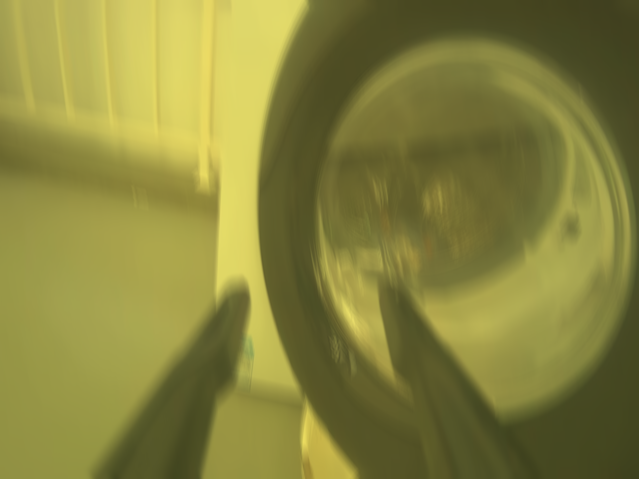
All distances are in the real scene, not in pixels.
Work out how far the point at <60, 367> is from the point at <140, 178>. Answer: 79.1 cm.
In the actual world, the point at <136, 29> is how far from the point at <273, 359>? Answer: 111.4 cm.
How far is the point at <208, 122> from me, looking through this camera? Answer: 111.3 cm.
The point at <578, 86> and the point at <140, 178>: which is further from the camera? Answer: The point at <140, 178>.
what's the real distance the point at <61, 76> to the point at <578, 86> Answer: 150.5 cm.
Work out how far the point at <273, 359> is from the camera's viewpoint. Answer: 58.1 cm.
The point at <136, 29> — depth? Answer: 100.9 cm.
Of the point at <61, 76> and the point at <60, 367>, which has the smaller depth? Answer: The point at <60, 367>.
